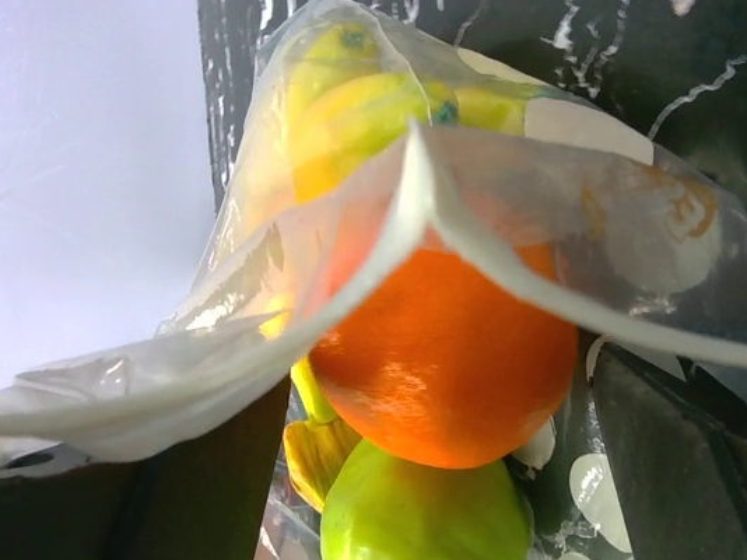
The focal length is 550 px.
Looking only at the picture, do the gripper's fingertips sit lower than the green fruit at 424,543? no
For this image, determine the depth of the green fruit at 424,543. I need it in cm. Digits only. 17.6
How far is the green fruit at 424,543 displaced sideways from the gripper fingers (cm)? 0.4 left
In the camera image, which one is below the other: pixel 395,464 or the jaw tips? pixel 395,464
